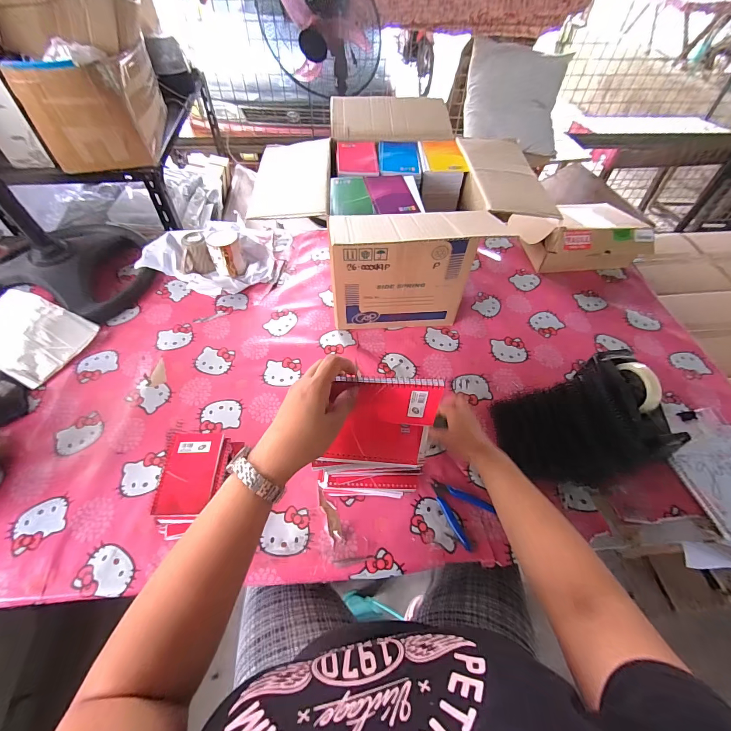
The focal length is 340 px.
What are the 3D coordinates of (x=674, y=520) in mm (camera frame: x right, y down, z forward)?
(520, 260, 576)

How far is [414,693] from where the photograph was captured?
24.9cm

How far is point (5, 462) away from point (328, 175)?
775mm

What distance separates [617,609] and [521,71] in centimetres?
177.8

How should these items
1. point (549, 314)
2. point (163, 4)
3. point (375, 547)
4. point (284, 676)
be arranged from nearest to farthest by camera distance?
point (284, 676), point (375, 547), point (549, 314), point (163, 4)

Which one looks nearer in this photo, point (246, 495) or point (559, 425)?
point (246, 495)

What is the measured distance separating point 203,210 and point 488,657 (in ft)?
4.553

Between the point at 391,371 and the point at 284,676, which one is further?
the point at 391,371

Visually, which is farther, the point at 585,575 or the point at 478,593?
the point at 478,593

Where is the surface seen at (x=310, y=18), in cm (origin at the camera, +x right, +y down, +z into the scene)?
(-17.4, -110.2, 108.6)

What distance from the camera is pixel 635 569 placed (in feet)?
3.398

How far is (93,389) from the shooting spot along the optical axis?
699 mm

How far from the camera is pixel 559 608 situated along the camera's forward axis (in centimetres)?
35.5

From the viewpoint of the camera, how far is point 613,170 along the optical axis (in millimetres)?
1885

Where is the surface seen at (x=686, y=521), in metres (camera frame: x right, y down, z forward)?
(0.538, 0.261, 0.574)

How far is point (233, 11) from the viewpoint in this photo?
1286 millimetres

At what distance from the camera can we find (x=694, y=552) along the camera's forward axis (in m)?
0.840

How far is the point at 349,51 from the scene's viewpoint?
1.207 metres

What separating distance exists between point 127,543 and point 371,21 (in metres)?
1.617

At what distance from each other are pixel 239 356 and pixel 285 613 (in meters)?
0.488

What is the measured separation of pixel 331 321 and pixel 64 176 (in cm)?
84.4

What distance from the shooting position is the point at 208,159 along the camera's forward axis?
149.8cm

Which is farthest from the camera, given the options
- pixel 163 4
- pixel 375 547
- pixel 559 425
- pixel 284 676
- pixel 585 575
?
pixel 163 4
